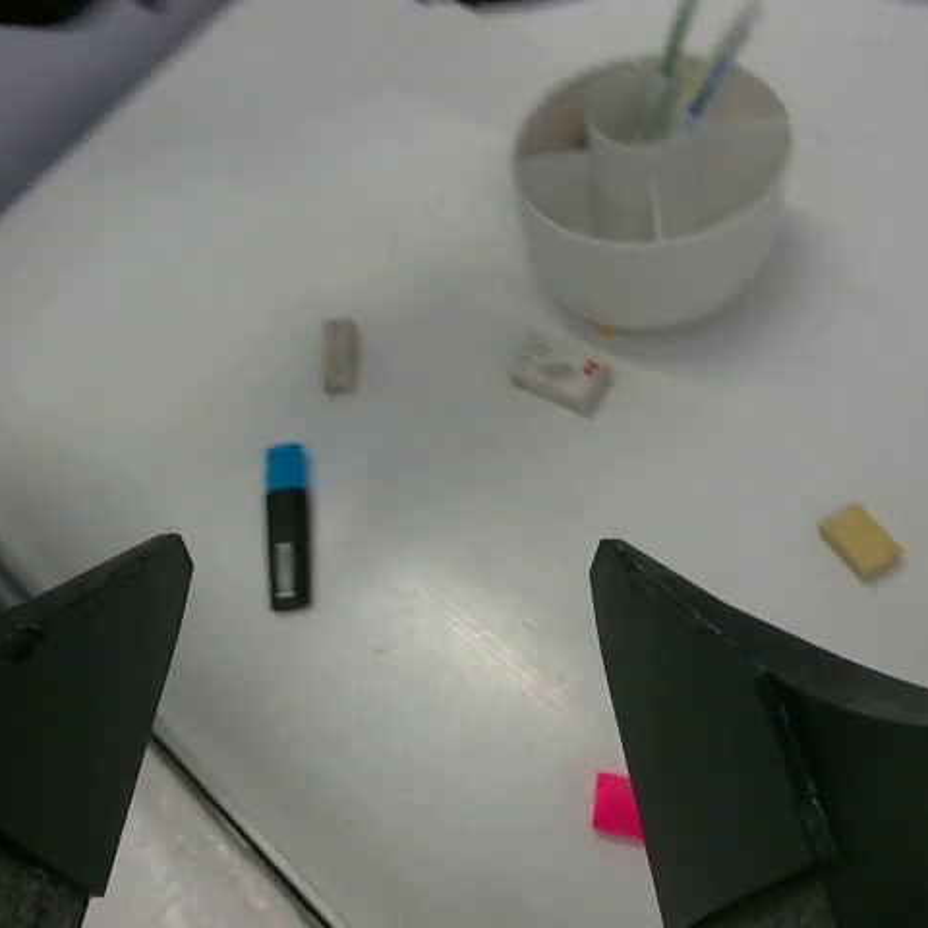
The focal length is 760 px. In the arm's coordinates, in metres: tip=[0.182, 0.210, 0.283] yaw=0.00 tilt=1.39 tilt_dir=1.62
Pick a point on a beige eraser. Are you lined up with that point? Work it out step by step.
Beige eraser: pixel (851, 532)
Where the gripper would land if lowered straight down: (549, 755)
Gap right in the picture ≈ 0.158 m
Gap up in the picture ≈ 0.098 m
Picture right, in the arm's axes = (cos(yaw), sin(yaw)) = (cos(0.00), sin(0.00)) = (1.000, 0.000)
Picture up, in the arm's axes = (-sin(yaw), cos(yaw)) = (0.000, 1.000)
Move = gap right × picture right + gap up × picture up = 0.158 × (1.000, 0.000) + 0.098 × (0.000, 1.000) = (0.158, 0.098) m
Goal = tip + move = (0.182, 0.210) + (0.158, 0.098) = (0.340, 0.308) m
Distance to move = √(0.158² + 0.098²) = 0.186 m
Lined up (within 0.02 m)? 0.186 ≥ 0.02, so no
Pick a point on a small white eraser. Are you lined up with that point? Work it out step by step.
Small white eraser: pixel (563, 372)
Where the gripper would land if lowered straight down: (549, 755)
Gap right in the picture ≈ 0.027 m
Gap up in the picture ≈ 0.210 m
Picture right, in the arm's axes = (cos(yaw), sin(yaw)) = (cos(0.00), sin(0.00)) = (1.000, 0.000)
Picture up, in the arm's axes = (-sin(yaw), cos(yaw)) = (0.000, 1.000)
Move = gap right × picture right + gap up × picture up = 0.027 × (1.000, 0.000) + 0.210 × (0.000, 1.000) = (0.027, 0.210) m
Goal = tip + move = (0.182, 0.210) + (0.027, 0.210) = (0.209, 0.420) m
Distance to move = √(0.027² + 0.210²) = 0.212 m
Lined up (within 0.02 m)? 0.212 ≥ 0.02, so no
